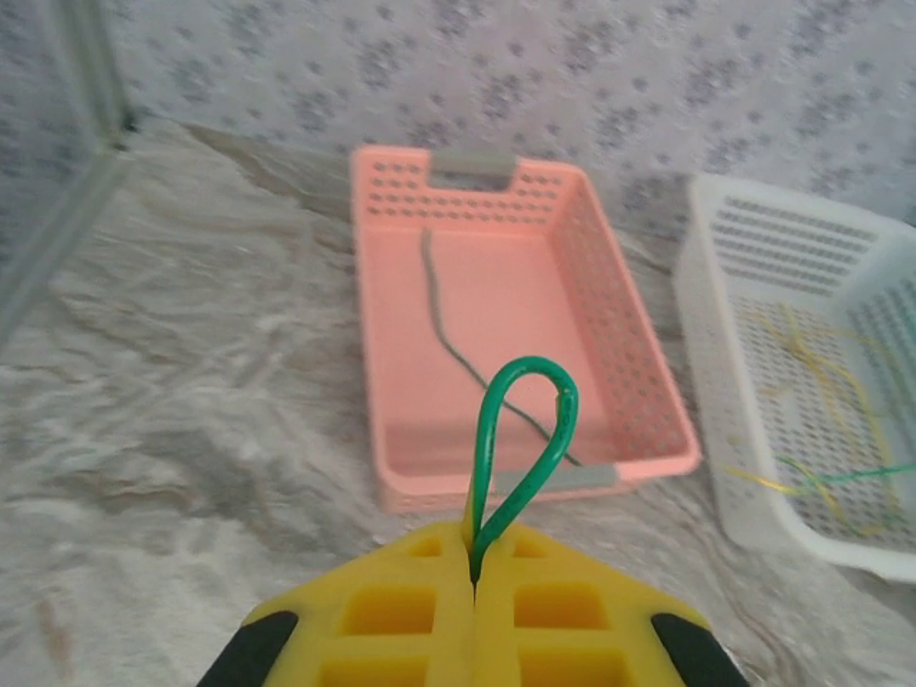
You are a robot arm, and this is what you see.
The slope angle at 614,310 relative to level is 86°.
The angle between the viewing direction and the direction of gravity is 37°.
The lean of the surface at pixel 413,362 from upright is 90°.
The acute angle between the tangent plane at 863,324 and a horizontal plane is 75°.
